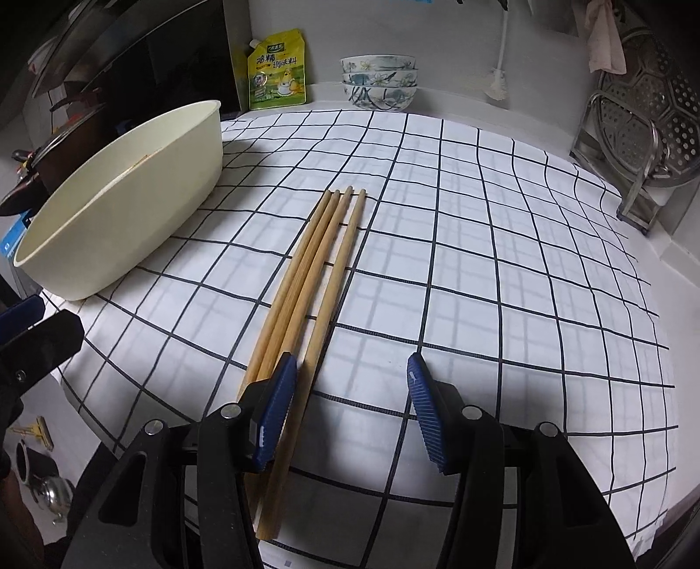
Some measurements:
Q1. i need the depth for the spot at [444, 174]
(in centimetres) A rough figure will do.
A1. Close to 24 cm.

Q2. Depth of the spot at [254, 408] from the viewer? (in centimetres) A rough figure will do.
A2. 8 cm from the camera.

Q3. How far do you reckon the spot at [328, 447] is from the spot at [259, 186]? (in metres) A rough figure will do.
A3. About 0.22 m, straight-line.

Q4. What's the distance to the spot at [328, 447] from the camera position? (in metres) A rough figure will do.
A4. 0.11 m, roughly.

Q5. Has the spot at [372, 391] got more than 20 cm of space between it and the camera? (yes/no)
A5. No

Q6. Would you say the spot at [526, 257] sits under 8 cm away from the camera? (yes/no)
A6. No

